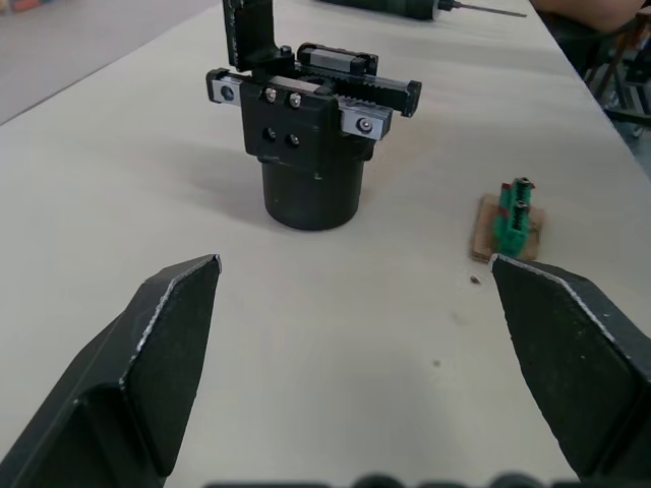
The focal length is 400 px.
How much further away from here is the spot at (285,113) than the spot at (563,276)?
A) 68 mm B) 105 mm
A

How much further away from here is the spot at (471,280) than the spot at (173,284)?
A) 94 mm B) 182 mm
A

How much further away from here is the spot at (210,272) than the spot at (615,447)?
A) 18 mm B) 32 mm C) 56 mm
B

how far is the spot at (285,113) from the spot at (514,280) in real life
A) 39 mm B) 95 mm C) 61 mm D) 25 mm
B

Quick one: depth of the spot at (514,280)?
A) 49 mm B) 91 mm
B

I need the actual distance from the spot at (615,447) to the spot at (563,276), not the on-screen one.
A) 122 mm B) 48 mm C) 76 mm D) 30 mm
D

